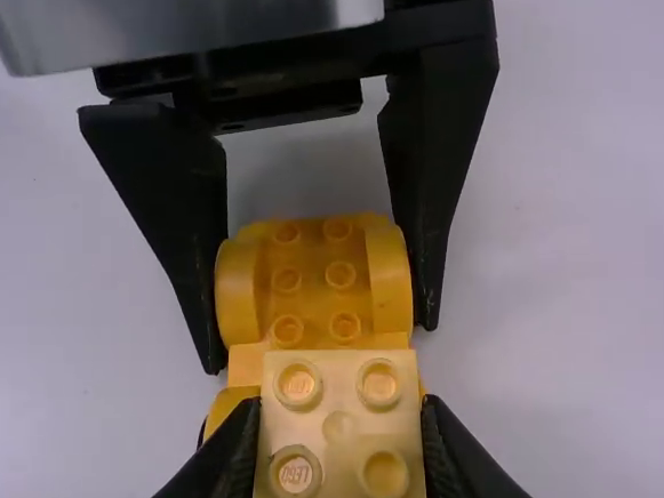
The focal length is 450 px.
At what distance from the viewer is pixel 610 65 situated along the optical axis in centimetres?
20.3

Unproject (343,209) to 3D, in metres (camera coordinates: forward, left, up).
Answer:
(0.174, -0.004, 0.015)

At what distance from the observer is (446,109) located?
0.10 m

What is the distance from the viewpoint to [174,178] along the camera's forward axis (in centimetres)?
10.8

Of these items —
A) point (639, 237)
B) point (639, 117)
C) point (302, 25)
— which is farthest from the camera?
point (639, 117)

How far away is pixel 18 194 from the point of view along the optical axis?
7.43 inches

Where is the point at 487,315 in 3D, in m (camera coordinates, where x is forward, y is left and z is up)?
(0.148, -0.052, -0.022)

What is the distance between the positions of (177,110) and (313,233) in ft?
0.18

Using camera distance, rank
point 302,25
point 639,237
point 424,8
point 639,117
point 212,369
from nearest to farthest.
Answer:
point 302,25 → point 424,8 → point 212,369 → point 639,237 → point 639,117

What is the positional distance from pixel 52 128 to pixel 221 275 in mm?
142

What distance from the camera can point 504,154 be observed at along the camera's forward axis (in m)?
0.18

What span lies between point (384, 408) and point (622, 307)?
0.347 feet

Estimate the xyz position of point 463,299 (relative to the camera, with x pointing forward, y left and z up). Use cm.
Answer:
(15.2, -4.5, -1.7)

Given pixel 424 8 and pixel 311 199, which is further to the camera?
pixel 311 199

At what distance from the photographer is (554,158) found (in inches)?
7.05

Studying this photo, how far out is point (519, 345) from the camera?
0.14 meters

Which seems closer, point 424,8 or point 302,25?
point 302,25

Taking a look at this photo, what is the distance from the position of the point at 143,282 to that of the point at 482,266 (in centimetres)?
12.2

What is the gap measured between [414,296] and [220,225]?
6.3cm

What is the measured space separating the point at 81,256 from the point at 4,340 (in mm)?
38

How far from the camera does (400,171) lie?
0.13 meters

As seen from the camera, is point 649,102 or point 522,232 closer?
point 522,232

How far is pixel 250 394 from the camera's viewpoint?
0.12 meters
